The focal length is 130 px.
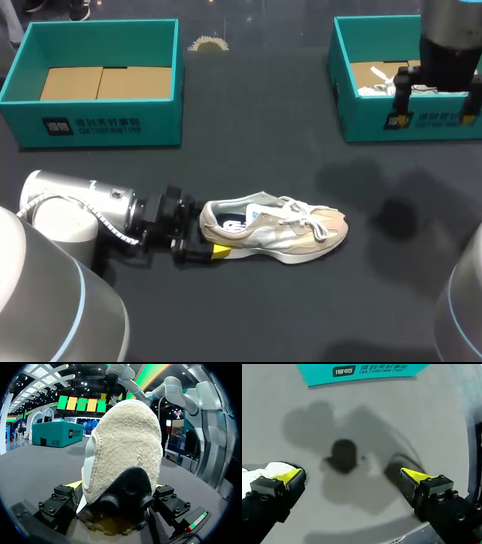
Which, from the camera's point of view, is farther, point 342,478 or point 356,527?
point 356,527

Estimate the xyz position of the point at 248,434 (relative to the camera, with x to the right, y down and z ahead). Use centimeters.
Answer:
(-35.0, -3.7, 30.3)

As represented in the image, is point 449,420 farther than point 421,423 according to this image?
Yes

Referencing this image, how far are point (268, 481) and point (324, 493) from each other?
0.322 meters

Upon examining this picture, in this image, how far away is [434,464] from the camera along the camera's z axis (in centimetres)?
45.0

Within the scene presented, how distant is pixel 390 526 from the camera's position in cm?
43.9

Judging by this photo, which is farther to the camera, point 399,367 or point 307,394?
point 307,394

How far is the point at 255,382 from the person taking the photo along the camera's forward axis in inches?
11.16

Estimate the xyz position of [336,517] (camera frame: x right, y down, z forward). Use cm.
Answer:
(-7.4, 20.8, 39.2)

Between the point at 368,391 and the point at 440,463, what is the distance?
377 millimetres

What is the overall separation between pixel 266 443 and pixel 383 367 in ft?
1.297

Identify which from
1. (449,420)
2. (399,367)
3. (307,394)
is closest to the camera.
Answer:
(399,367)

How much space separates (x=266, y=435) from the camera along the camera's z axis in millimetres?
319

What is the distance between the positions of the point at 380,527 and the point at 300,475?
43.3 centimetres

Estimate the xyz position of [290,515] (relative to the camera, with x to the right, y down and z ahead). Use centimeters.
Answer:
(-22.0, 21.5, 36.2)

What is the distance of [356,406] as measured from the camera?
1.199 ft

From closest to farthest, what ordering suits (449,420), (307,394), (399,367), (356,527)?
(399,367), (307,394), (356,527), (449,420)

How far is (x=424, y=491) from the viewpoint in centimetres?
8.0

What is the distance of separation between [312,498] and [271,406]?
301 mm

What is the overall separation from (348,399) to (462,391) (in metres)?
2.038

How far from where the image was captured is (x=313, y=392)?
0.334 metres

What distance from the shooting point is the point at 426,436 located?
0.429 meters

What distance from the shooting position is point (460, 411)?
1.537ft
